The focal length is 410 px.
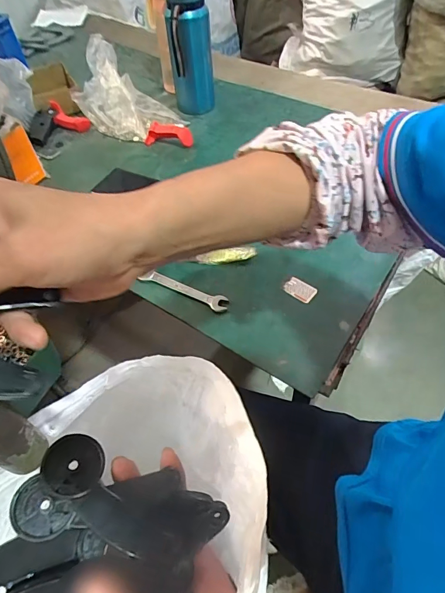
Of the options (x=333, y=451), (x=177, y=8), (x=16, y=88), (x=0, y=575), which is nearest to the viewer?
(x=0, y=575)

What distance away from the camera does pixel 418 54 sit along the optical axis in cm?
120.8

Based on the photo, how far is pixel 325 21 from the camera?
1191mm

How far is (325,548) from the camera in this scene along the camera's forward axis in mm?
465

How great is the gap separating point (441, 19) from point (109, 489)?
1.349 meters

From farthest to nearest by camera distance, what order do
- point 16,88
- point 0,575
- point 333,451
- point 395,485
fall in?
point 16,88 → point 333,451 → point 395,485 → point 0,575

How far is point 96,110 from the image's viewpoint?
70.8 cm

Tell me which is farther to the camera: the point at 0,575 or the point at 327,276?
the point at 327,276

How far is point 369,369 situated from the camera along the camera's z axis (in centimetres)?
126.6

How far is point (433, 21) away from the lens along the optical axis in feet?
3.556

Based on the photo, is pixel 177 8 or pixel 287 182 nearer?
pixel 287 182

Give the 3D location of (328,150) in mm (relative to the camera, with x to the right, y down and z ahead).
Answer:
(69, -95, 264)

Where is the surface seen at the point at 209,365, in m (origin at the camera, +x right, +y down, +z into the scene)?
(-0.014, 0.075, 0.443)

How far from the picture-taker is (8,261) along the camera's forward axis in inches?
7.24

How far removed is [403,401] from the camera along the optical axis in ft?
3.935

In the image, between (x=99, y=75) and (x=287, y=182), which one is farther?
(x=99, y=75)

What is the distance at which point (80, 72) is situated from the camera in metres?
0.834

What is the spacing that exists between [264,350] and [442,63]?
3.842 feet

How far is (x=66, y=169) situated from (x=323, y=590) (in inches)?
27.29

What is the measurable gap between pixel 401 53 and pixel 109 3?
2.965 feet

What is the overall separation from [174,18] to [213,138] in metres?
0.194

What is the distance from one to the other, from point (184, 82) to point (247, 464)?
2.081 ft

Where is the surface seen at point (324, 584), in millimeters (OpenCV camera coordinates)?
(111, 314, 442)
